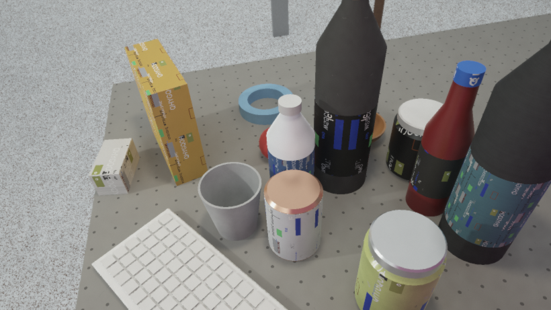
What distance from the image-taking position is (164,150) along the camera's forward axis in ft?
1.898

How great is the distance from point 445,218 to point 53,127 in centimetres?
244.3

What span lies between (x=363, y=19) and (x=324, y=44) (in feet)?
0.173

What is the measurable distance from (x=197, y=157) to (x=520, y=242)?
0.488 m

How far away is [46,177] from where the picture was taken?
199.4cm

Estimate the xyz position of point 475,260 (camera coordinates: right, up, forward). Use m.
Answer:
(0.262, -0.138, 0.498)

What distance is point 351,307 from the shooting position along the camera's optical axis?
18.35 inches

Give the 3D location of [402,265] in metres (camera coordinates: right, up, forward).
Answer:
(0.122, -0.106, 0.364)

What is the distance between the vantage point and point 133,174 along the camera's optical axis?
0.653m

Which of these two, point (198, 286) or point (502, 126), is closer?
point (502, 126)

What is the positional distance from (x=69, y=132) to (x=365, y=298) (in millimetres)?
2320

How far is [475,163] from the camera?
427 millimetres

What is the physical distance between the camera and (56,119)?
2390mm

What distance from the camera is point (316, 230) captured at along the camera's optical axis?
489 millimetres

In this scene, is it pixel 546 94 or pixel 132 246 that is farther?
pixel 132 246

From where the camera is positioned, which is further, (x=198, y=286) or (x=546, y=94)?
(x=198, y=286)

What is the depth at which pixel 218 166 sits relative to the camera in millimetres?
536
